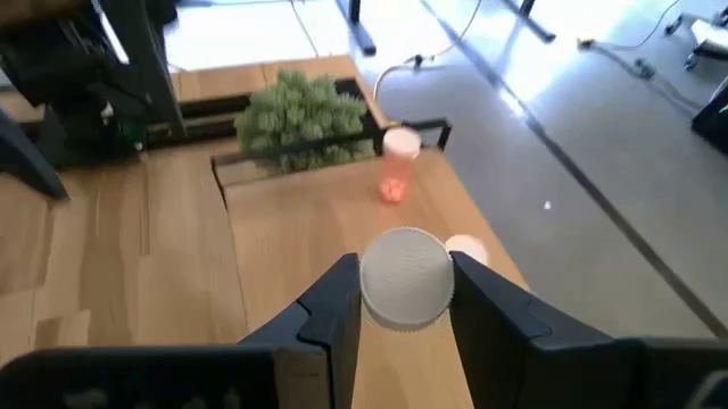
Looking through the camera, the spot at pixel (423, 360) is about 0.8 ft away.
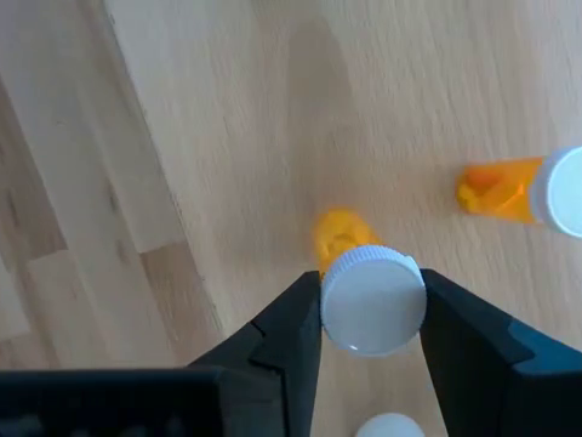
Looking through the camera, the spot at pixel (4, 237) is about 1.0 ft away.
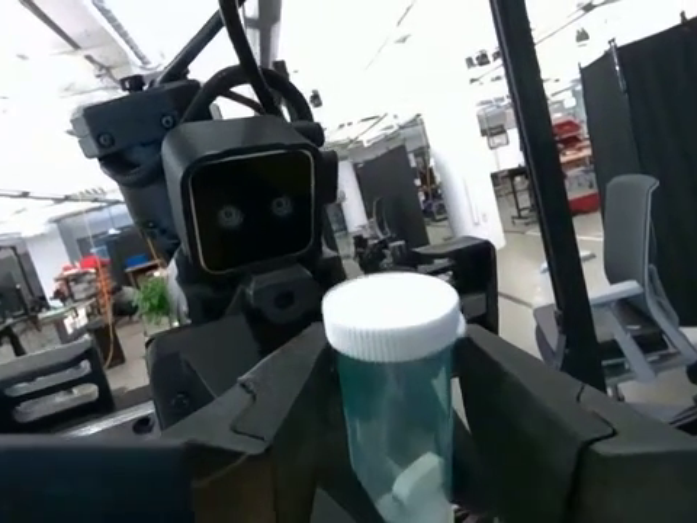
Looking through the camera, the spot at pixel (628, 64) is about 8.7 ft away.
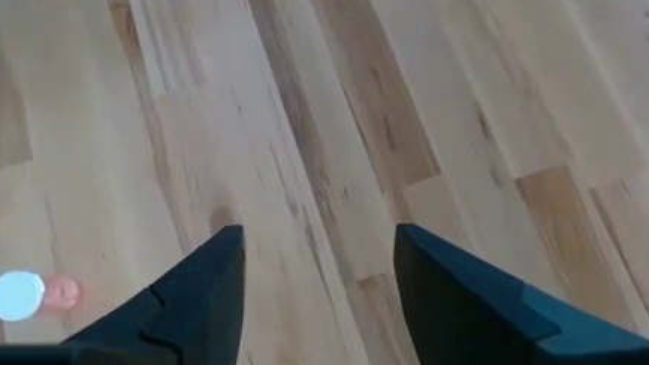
Looking through the camera, the spot at pixel (286, 278) is about 1.0 ft away.
